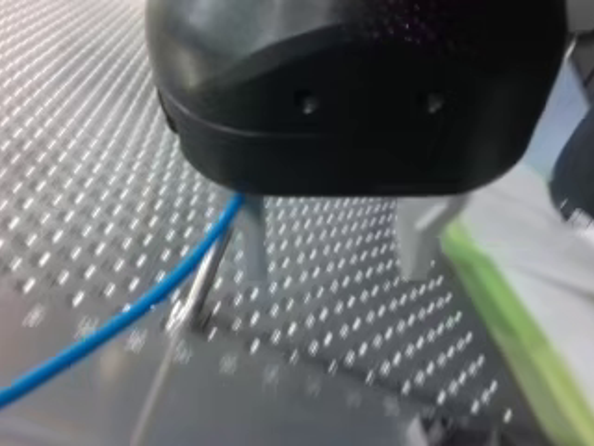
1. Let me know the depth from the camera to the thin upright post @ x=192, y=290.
About 24.9 cm.
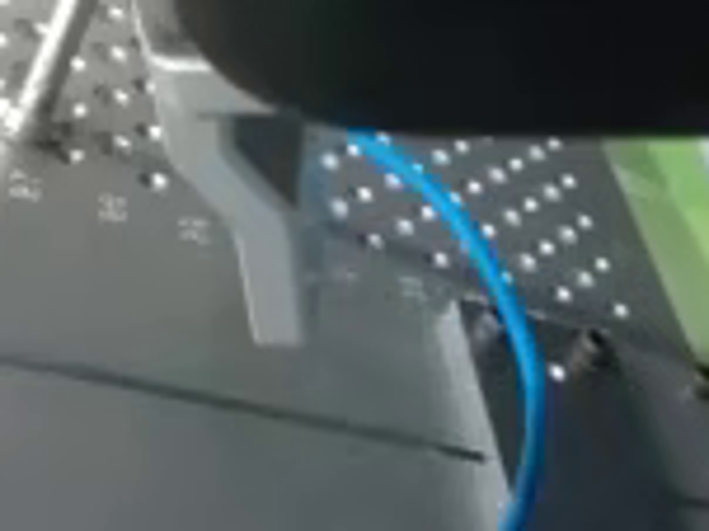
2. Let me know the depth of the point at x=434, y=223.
About 39.6 cm.
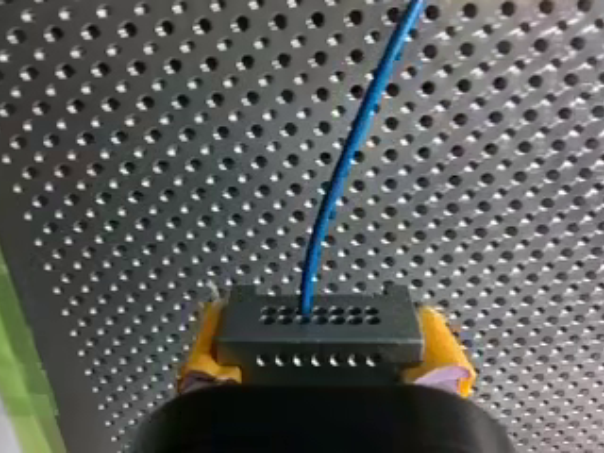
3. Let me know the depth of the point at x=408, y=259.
About 38.7 cm.
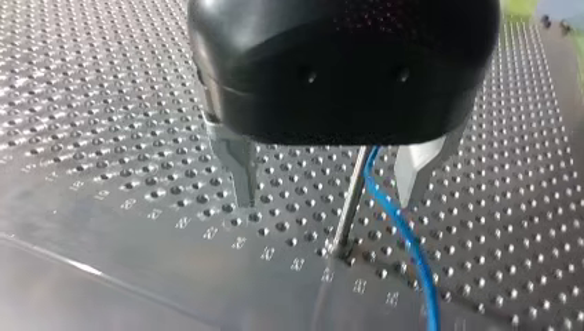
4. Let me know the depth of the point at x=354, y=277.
About 25.8 cm.
